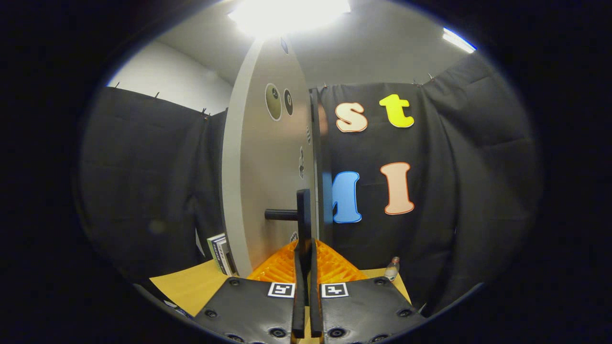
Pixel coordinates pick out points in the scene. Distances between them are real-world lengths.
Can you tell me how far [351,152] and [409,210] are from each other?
0.52 meters

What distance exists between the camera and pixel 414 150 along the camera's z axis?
0.77 metres

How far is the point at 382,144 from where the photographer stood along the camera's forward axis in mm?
824

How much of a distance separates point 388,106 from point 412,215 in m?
0.79

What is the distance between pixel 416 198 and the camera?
0.75 m

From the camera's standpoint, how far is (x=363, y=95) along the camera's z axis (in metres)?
0.87

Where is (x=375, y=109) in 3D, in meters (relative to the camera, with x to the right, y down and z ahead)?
(0.413, -0.499, 0.844)

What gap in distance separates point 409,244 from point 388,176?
50.5cm

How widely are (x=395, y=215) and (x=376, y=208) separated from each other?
0.13 meters

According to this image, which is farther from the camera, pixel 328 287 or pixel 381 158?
pixel 381 158

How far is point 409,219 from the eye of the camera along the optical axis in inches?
29.48

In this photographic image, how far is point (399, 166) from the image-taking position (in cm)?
78.7

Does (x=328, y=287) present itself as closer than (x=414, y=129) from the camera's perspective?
Yes

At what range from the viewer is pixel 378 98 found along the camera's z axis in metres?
0.84

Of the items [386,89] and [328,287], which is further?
[386,89]

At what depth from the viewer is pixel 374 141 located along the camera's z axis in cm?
83.5

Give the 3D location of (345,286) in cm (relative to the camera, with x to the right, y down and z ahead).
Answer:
(1.9, 6.4, 6.1)
